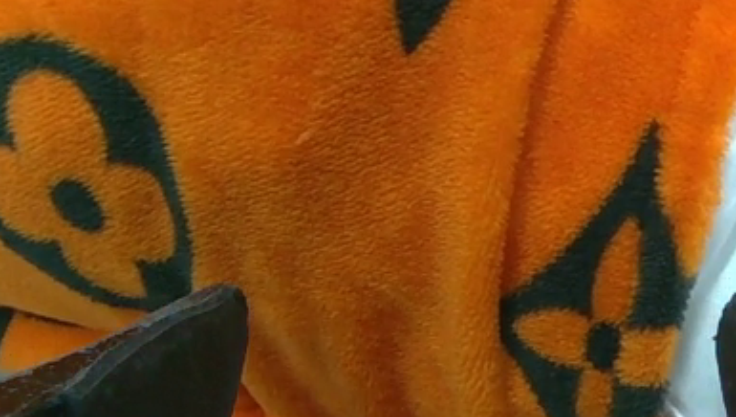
Need depth of point (585,207) from the camera. Use inches. Leave out the unit.
Answer: 5
Is point (205,144) less than 10 inches from the camera? Write 1 for yes and 0 for no.
Answer: 1
Estimate how far from the lens point (585,402) is. Use inches. Leave out the unit.
Answer: 6
